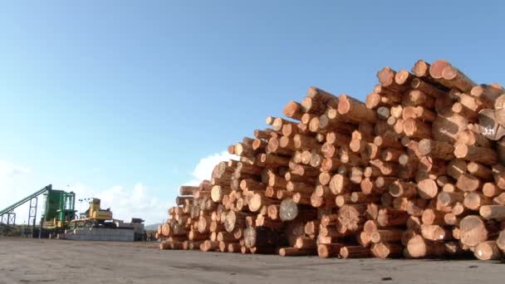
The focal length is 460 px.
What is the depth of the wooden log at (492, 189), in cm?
749.6
